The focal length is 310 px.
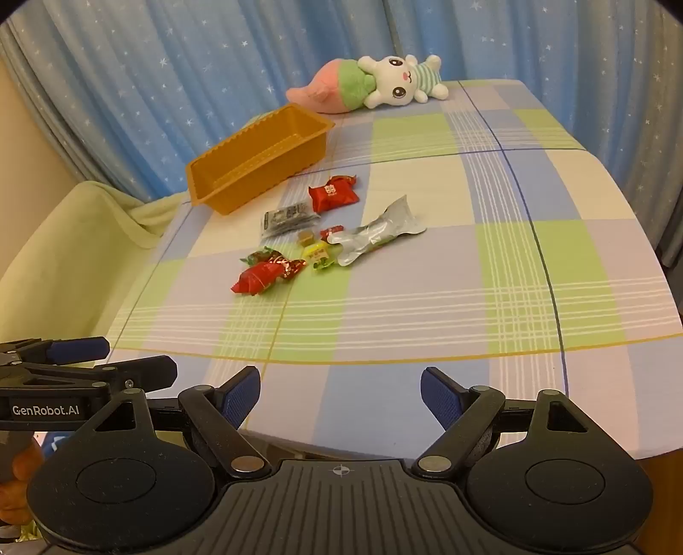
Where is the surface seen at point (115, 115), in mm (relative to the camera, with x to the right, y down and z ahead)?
(-906, -719, 883)

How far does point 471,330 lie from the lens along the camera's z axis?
0.281m

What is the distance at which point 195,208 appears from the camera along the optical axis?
0.593 metres

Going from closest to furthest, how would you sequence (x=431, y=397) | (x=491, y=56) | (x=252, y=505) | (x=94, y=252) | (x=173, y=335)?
(x=252, y=505)
(x=431, y=397)
(x=173, y=335)
(x=491, y=56)
(x=94, y=252)

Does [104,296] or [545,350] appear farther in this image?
[104,296]

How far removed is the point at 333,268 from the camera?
1.242ft

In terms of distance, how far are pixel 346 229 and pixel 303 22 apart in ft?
2.411

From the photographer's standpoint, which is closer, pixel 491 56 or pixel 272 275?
pixel 272 275

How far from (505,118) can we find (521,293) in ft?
1.366

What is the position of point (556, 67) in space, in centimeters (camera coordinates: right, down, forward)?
(64.0, -67.8, 60.1)

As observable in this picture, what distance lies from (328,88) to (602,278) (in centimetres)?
61.0

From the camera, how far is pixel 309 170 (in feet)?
1.760

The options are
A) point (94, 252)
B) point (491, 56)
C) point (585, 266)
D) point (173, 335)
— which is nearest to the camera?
point (585, 266)

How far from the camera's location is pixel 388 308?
1.062 ft

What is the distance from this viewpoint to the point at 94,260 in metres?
1.067

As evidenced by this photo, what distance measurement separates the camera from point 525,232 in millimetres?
326

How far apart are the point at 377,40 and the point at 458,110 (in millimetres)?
331

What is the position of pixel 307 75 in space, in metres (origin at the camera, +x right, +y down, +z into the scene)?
(-0.103, -0.662, 0.796)

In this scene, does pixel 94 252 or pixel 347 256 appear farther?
pixel 94 252

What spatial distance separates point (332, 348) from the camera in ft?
1.030

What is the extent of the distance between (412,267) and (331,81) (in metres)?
0.495

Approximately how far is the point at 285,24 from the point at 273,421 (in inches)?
37.73

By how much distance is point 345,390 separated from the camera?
0.283 m
